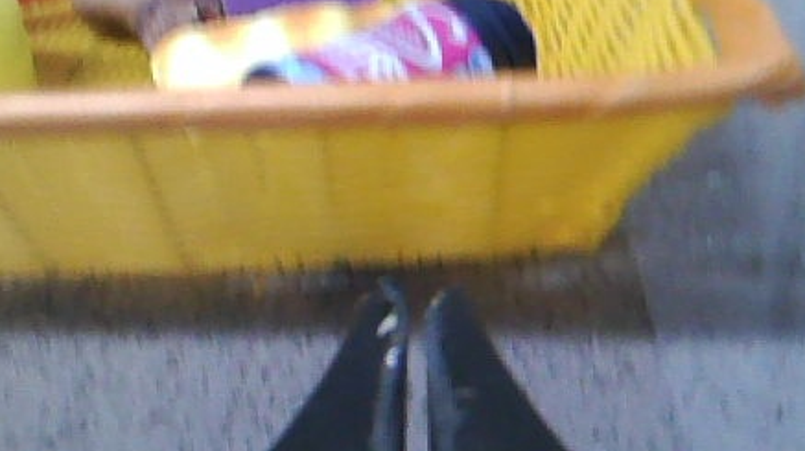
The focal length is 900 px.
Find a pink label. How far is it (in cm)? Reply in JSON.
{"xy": [424, 41], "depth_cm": 25.3}
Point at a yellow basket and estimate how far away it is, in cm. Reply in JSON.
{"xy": [96, 173], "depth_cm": 20.7}
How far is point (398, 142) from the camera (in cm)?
19.2
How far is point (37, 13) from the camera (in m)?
0.42
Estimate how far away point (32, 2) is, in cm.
41.3
